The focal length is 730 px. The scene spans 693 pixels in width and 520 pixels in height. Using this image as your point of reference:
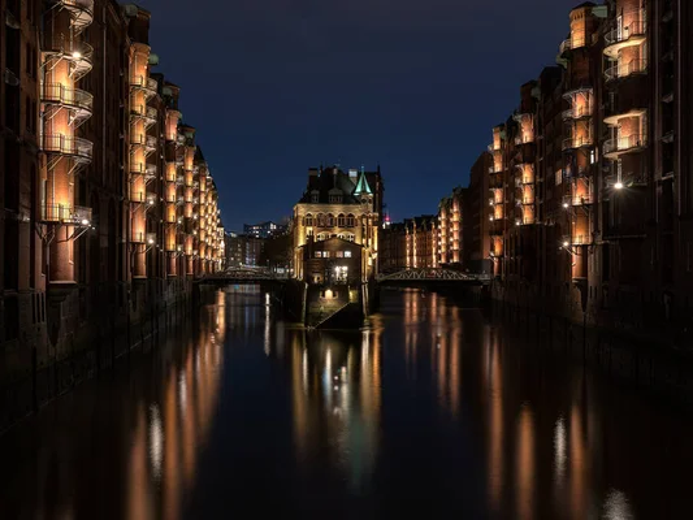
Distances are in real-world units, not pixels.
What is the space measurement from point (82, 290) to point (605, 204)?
1542 inches

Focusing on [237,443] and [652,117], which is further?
[652,117]

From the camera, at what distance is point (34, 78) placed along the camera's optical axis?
3706cm

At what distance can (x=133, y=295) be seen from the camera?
2664 inches

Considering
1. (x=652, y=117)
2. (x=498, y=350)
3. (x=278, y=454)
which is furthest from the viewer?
(x=498, y=350)

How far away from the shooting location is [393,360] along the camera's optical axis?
53891mm

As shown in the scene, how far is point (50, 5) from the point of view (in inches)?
1531

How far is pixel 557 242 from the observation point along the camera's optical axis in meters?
78.7

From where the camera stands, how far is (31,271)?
36462mm

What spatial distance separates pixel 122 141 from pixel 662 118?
43097 mm

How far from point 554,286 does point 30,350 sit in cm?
5796

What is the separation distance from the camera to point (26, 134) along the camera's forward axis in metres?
35.4

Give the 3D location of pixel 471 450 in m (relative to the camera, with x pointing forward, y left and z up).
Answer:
(27.79, -4.73, -7.22)

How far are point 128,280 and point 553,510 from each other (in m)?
49.5

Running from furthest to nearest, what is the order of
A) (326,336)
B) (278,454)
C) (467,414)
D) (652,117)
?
1. (326,336)
2. (652,117)
3. (467,414)
4. (278,454)

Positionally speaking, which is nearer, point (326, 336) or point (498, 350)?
point (498, 350)

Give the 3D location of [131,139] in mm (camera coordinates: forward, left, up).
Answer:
(67163, 19686, 11036)

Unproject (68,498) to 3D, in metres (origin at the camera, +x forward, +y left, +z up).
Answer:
(21.62, 8.22, -7.05)

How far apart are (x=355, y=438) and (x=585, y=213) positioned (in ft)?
138

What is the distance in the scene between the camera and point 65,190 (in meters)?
39.5

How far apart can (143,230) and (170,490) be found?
47.8m

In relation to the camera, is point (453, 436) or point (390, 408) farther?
point (390, 408)

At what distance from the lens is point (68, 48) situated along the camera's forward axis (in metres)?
39.2
